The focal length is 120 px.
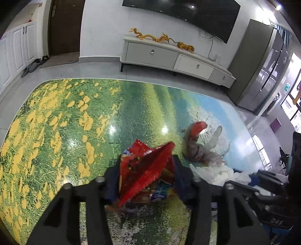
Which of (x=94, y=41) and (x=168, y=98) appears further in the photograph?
(x=94, y=41)

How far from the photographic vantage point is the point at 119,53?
1286 millimetres

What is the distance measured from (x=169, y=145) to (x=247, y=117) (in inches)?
86.31

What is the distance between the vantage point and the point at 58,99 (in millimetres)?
163

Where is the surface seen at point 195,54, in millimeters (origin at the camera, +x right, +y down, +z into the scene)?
(622, -980, 1250)

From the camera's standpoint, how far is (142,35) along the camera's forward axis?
3.593 ft

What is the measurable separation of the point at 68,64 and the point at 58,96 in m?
1.60

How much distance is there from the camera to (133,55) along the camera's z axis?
3.539 feet

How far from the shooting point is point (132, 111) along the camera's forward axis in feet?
0.60

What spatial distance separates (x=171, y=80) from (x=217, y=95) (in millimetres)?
786

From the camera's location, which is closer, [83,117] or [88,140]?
[88,140]

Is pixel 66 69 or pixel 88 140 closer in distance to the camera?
pixel 88 140

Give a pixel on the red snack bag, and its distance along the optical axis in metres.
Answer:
(149, 169), 0.083 metres

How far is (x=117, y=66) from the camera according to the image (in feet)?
4.26

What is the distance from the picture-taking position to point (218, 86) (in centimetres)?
179.5

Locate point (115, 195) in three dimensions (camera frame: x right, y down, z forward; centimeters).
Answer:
(-2.4, 4.8, 6.8)

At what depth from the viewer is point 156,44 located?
101.2 centimetres

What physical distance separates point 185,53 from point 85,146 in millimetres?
1441
